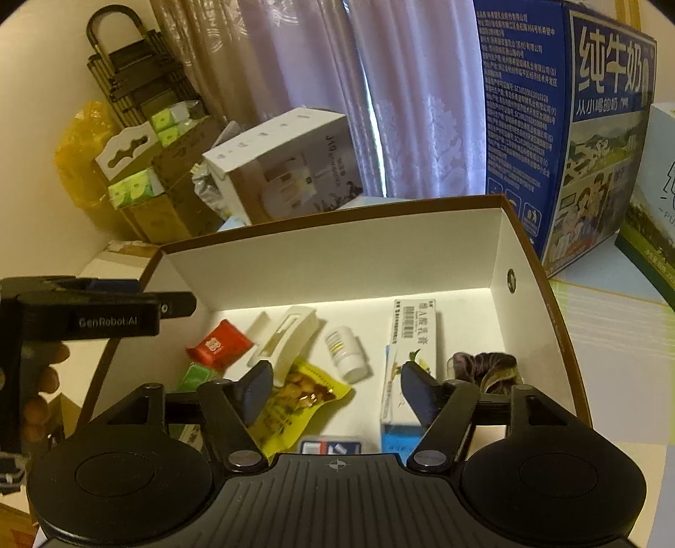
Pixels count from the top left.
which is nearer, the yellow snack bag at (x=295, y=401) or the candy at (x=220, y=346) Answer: The yellow snack bag.
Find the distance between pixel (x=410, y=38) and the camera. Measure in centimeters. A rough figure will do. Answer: 85 centimeters.
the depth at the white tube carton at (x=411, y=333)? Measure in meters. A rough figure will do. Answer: 0.26 meters.
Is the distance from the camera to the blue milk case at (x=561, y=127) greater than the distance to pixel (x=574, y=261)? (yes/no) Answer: No.
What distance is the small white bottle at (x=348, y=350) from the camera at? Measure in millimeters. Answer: 277 millimeters.
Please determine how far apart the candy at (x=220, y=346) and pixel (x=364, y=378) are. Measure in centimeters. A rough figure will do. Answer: 15 centimeters.
